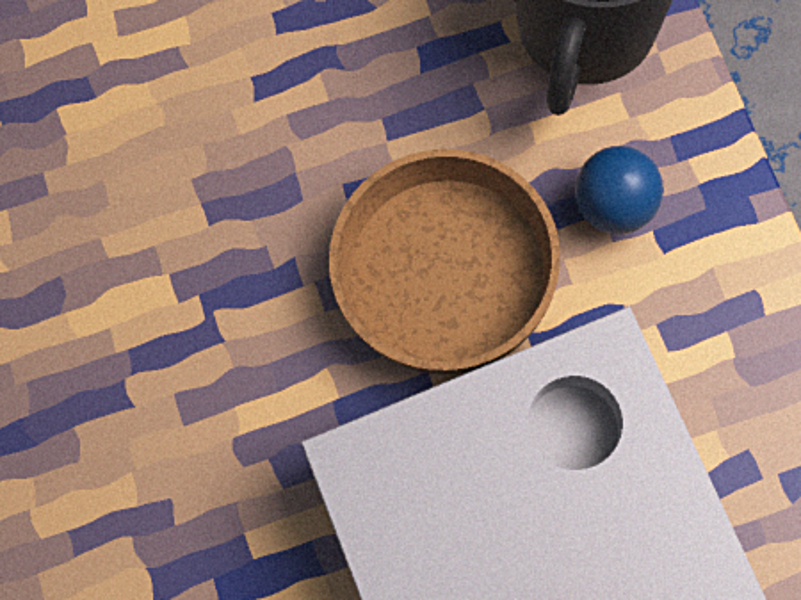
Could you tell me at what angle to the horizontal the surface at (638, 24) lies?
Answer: Approx. 86 degrees.
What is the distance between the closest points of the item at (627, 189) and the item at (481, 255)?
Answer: Approx. 1.4 centimeters.
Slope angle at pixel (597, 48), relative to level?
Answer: Approx. 86 degrees.
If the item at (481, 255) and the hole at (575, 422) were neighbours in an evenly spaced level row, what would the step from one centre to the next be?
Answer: Approx. 9.5 centimeters.
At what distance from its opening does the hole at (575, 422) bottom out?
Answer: Approx. 2.2 centimeters.
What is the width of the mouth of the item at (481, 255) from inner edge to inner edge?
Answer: Approx. 9.4 centimeters.
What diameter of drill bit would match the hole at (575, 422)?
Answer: Approx. 3.9 centimeters.
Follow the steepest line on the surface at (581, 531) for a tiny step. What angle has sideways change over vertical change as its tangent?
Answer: Approx. 90 degrees.
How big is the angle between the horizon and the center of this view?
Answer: Approx. 74 degrees.
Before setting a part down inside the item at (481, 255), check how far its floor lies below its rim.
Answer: Approx. 2.3 centimeters.
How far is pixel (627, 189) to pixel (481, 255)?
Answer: Approx. 7.5 centimeters.
